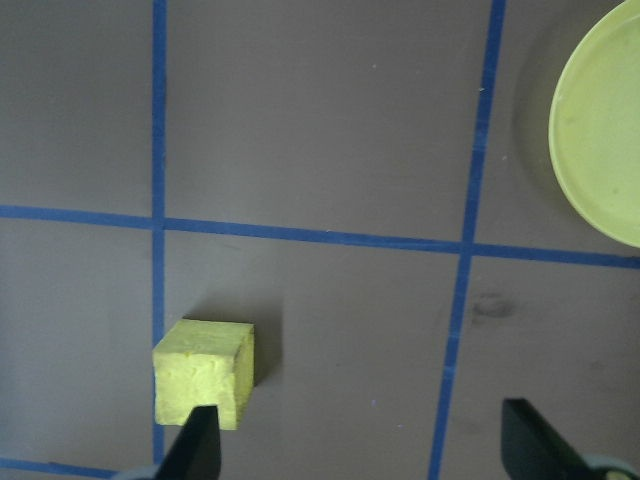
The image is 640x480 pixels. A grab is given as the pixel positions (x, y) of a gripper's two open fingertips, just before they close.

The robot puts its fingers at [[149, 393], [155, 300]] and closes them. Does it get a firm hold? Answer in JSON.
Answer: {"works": false, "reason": "slips"}

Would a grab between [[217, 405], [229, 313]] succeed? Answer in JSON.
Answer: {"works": true}

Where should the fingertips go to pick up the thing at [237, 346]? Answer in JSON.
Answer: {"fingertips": [[164, 330], [250, 406]]}

